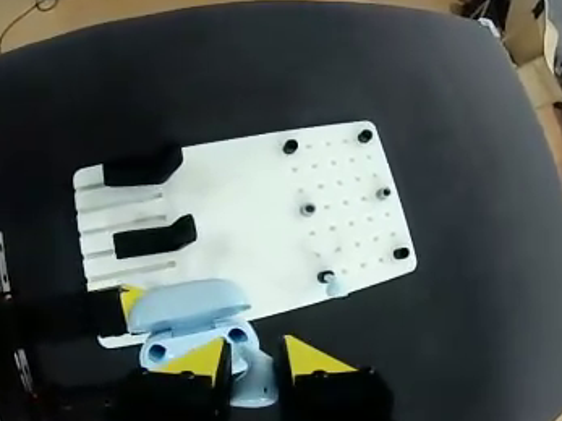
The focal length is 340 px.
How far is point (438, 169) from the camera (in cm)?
34.5
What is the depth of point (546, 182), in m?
0.384
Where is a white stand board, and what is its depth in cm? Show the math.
Location: (246, 191)
Edges: (226, 141), (260, 316)
Span in pixels = √((260 − 226)² + (316 − 141)²) = 178 px
Actual span ≈ 15.6 cm
Depth = focal length × actual span ÷ span in pixels = 340 × 15.6 ÷ 178 = 29.8 cm
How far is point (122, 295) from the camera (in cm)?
13.2
